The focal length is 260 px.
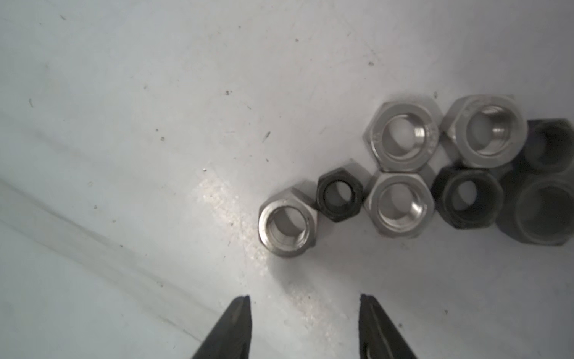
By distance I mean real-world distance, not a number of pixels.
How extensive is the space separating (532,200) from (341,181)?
0.228 feet

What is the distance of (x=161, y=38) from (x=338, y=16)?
0.246 ft

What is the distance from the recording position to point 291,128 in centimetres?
10.6

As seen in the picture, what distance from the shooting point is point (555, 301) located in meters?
0.096

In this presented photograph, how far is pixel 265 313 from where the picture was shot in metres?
0.121

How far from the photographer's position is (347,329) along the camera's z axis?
0.114m

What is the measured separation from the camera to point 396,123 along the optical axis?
97 mm

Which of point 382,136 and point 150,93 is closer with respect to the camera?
point 382,136

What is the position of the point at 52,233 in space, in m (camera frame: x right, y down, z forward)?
(-0.112, 0.024, 0.136)

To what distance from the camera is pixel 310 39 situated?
10.0cm

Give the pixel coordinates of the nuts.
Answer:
[399, 203]

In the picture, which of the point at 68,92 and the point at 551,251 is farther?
the point at 68,92

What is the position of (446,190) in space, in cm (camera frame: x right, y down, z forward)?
(5.9, 0.4, 9.0)

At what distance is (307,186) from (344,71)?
0.046 metres

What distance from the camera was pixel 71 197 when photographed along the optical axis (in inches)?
5.15

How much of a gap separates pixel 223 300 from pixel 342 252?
0.059 meters

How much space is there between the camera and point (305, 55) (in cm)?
10.1

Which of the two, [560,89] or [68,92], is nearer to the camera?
[560,89]
